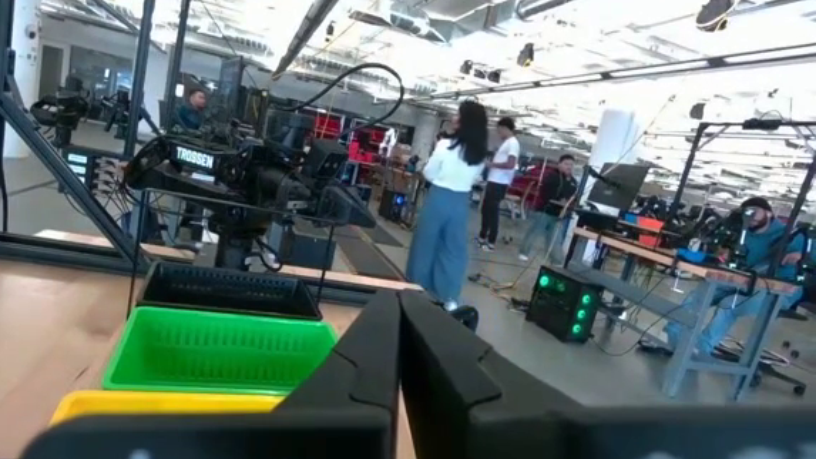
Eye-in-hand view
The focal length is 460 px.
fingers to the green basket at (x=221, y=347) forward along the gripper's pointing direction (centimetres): 21.6
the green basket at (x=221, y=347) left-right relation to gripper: left
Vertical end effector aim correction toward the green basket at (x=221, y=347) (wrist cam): down
